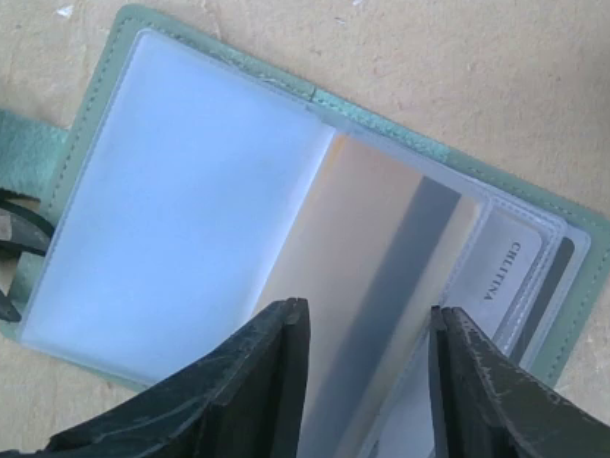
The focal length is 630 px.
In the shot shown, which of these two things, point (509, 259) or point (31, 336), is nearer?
point (509, 259)

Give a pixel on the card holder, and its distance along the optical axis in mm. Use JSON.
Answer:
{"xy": [599, 241], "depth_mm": 184}

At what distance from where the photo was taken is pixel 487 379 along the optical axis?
9.2 cm

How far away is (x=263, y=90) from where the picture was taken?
0.185 m

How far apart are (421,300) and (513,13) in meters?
0.091

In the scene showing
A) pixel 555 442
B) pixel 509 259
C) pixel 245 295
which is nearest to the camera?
pixel 555 442

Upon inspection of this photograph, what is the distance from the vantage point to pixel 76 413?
0.210 metres

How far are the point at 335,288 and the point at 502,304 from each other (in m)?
0.048

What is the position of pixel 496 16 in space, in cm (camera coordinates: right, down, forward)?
(5.6, -6.3, 17.9)

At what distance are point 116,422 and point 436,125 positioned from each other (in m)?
0.131

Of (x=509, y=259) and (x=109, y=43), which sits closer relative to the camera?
(x=509, y=259)

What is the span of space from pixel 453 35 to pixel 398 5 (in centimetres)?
1.9

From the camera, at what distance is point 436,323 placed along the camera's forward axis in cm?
12.9

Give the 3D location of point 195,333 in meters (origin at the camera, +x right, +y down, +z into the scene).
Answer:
(-0.031, 0.031, 0.194)

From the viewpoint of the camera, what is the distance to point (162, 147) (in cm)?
18.8

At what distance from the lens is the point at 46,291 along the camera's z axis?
0.648 feet

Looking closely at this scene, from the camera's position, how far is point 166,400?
0.091 m

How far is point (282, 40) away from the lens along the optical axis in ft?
0.614
